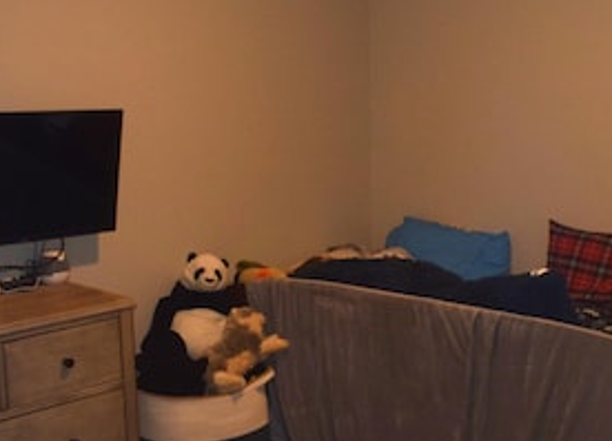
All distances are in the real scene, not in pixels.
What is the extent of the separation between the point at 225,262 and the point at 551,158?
1.53m

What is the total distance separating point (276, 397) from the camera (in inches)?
141

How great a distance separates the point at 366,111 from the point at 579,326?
7.12ft

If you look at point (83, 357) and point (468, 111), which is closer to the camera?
point (83, 357)

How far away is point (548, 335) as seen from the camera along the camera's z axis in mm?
2811

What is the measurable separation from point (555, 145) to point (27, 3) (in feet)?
7.45

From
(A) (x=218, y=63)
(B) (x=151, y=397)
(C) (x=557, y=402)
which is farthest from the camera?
(A) (x=218, y=63)

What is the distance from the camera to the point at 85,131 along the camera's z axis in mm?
3297

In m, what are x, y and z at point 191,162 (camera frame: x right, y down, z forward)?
(-0.48, -0.24, 3.91)

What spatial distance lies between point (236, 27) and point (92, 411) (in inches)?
72.8

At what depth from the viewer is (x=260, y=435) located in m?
3.42

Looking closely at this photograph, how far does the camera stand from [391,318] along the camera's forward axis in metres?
3.20

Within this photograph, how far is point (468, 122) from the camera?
438cm

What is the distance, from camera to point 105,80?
3.60 m

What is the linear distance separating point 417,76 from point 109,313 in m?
2.23

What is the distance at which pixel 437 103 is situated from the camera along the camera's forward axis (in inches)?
177

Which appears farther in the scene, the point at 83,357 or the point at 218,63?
the point at 218,63

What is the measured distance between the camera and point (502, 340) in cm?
292

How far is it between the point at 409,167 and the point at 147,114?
1489 mm

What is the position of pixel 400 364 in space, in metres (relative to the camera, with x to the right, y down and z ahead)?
(0.33, 0.51, 3.19)

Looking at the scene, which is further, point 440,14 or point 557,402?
point 440,14

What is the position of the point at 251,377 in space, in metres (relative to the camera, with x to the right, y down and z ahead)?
(-0.20, 0.60, 3.47)

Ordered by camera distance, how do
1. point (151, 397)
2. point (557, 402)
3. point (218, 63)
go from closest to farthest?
1. point (557, 402)
2. point (151, 397)
3. point (218, 63)
